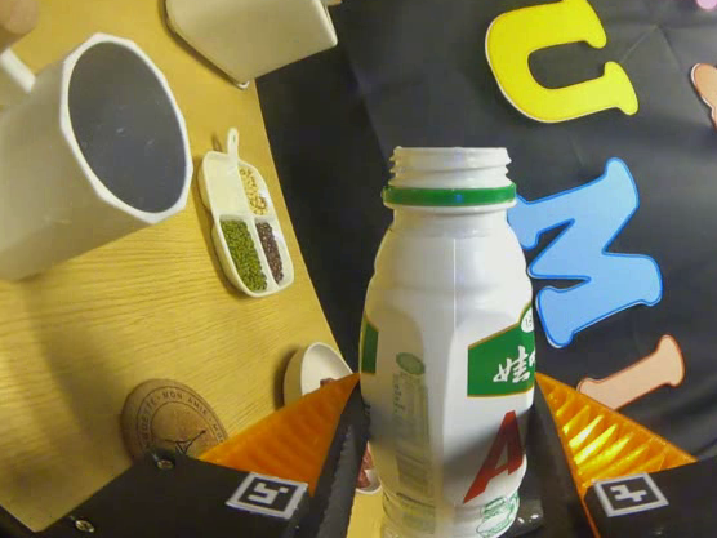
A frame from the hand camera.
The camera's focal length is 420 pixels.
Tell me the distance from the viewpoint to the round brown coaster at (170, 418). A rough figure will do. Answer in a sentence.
It's 212 mm away.
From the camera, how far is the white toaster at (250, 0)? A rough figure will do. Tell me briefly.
Depth: 336 mm.
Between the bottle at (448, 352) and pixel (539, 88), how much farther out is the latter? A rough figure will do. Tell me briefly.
Just about 533 mm.
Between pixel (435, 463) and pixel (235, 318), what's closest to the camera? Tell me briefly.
pixel (435, 463)
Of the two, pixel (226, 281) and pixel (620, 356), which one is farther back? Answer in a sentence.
I'd go with pixel (620, 356).
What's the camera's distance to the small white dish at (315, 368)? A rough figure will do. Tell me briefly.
Maybe 400 mm.
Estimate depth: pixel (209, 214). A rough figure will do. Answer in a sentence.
That's 375 mm.
